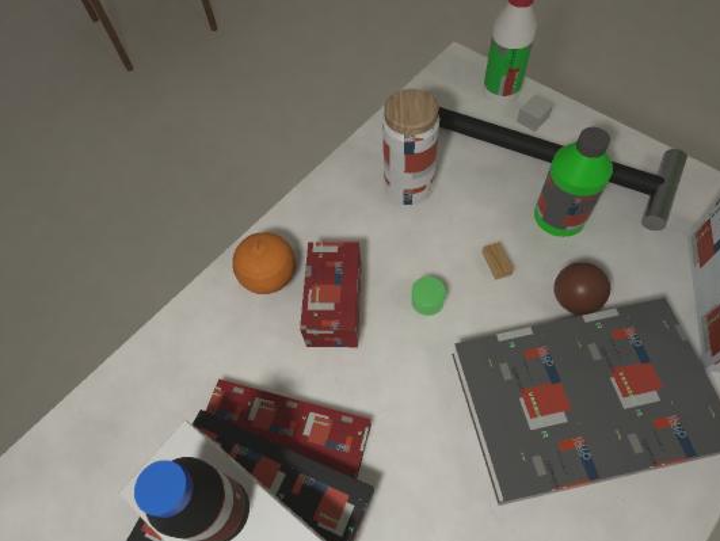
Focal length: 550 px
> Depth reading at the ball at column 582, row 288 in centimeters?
57.2 cm
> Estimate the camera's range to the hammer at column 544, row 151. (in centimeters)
70.3 cm
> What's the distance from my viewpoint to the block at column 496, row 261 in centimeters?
63.6 cm
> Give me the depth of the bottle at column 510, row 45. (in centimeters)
69.2 cm
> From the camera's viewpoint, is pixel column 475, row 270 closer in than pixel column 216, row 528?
No
